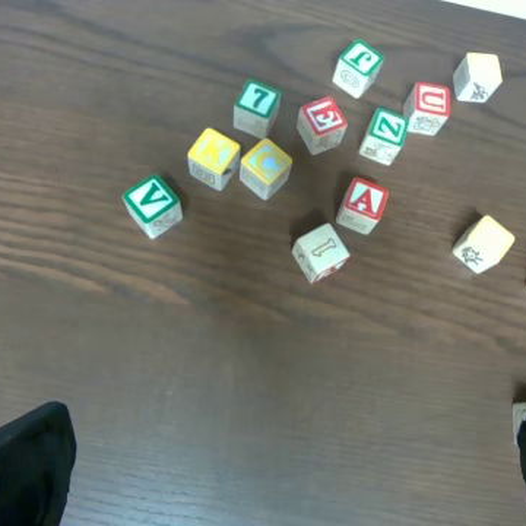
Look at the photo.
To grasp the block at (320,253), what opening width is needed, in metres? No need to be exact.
approximately 0.03 metres
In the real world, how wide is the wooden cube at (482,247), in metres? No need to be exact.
approximately 0.03 metres
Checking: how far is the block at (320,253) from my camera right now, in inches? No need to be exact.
approximately 14 inches
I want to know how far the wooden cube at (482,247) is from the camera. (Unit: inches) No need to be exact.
approximately 14 inches
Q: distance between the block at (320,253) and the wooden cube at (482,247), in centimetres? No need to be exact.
approximately 13 centimetres
